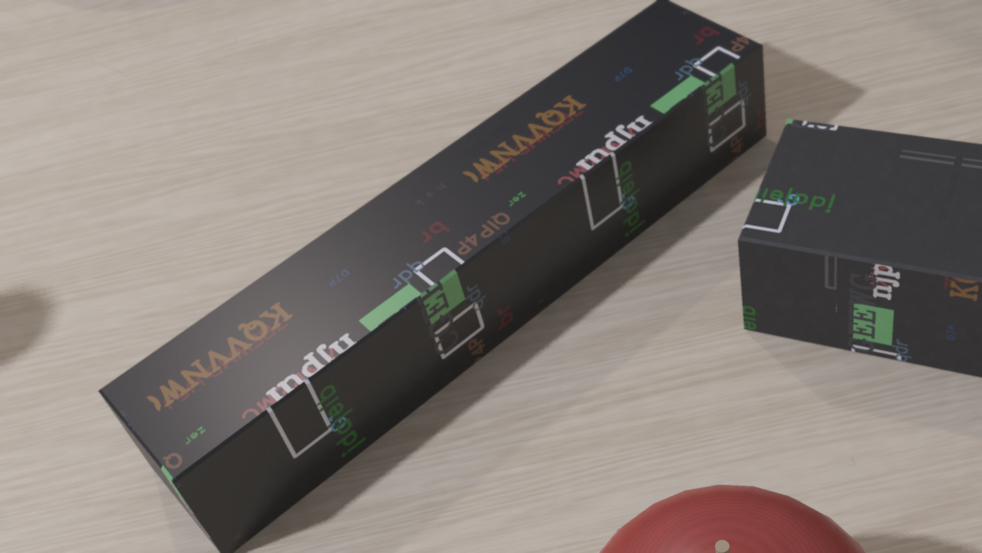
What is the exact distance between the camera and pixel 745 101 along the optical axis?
1.225 ft

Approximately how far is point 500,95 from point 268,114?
0.09m

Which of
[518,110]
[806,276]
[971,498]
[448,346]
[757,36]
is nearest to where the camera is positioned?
[971,498]

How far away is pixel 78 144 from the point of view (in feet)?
1.51

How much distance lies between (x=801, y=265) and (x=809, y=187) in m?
0.02

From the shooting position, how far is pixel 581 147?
0.35 meters

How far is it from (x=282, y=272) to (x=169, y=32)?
0.20 m

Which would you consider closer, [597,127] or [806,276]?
[806,276]

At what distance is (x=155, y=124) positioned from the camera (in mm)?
460

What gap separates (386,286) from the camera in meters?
0.33

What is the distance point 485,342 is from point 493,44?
0.15 metres

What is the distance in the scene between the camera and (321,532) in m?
0.32

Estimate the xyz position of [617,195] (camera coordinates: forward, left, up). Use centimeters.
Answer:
(35.5, -3.6, 2.3)

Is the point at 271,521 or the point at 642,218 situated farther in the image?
the point at 642,218

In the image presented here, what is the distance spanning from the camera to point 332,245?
341 millimetres

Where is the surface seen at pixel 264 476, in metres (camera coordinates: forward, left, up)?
(0.316, 0.058, -0.051)

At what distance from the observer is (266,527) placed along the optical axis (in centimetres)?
32.7
